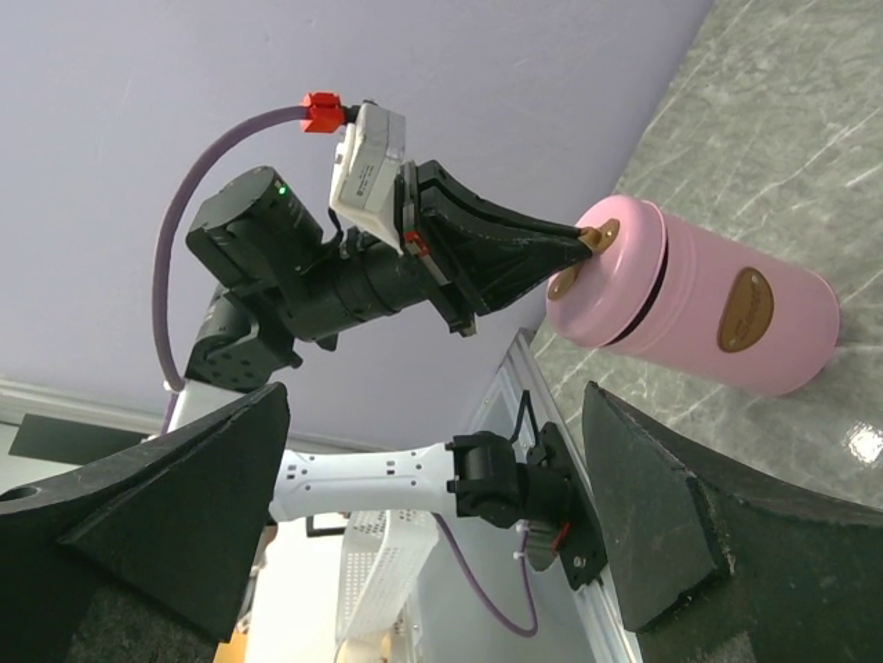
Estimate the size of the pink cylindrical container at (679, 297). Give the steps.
True span ≈ 19.1 cm
Edge pixels: (582, 265), (838, 334)
Apparent span = sqrt((838 - 582)^2 + (334 - 265)^2) = 265 px
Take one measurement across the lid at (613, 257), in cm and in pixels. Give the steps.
True span ≈ 10.1 cm
Edge pixels: (579, 344), (637, 199)
Apparent span = sqrt((637 - 579)^2 + (344 - 199)^2) = 156 px
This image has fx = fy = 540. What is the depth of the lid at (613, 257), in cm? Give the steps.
Distance from the camera = focal length * true span / apparent span = 540 * 10.1 / 156 = 35.0 cm
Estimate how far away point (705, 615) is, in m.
0.075
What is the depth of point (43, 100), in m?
0.602
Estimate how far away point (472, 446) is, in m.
0.581
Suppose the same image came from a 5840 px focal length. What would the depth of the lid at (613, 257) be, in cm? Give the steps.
Distance from the camera = focal length * true span / apparent span = 5840 * 10.1 / 156 = 378.1 cm
